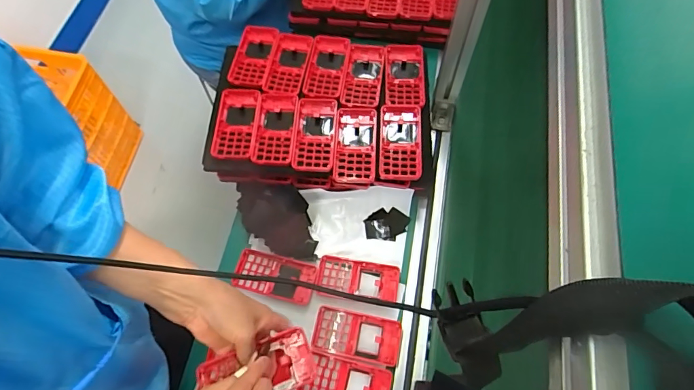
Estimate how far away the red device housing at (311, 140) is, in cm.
64.3
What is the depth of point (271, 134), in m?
0.642
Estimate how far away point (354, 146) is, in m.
0.631
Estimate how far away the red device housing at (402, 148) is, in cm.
64.9
